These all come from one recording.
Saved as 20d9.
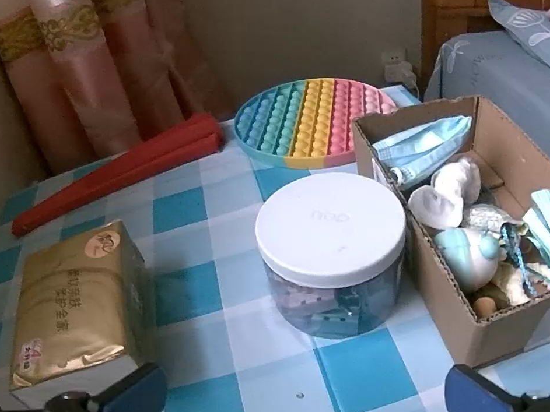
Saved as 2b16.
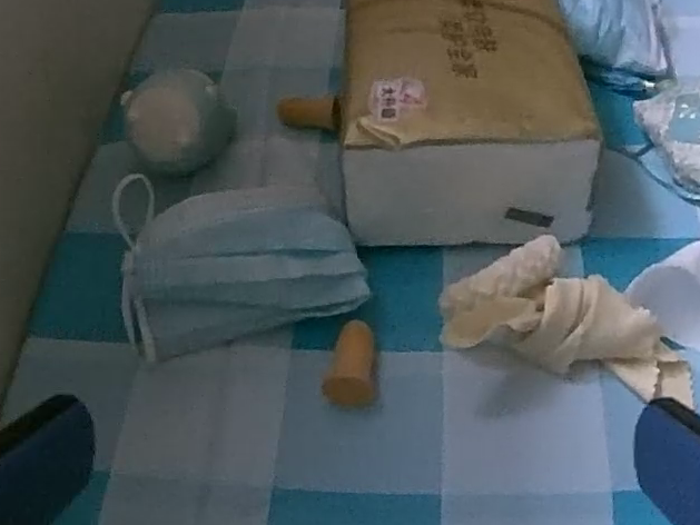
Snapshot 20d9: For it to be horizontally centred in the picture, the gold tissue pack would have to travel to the right.
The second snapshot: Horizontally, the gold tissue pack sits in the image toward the right.
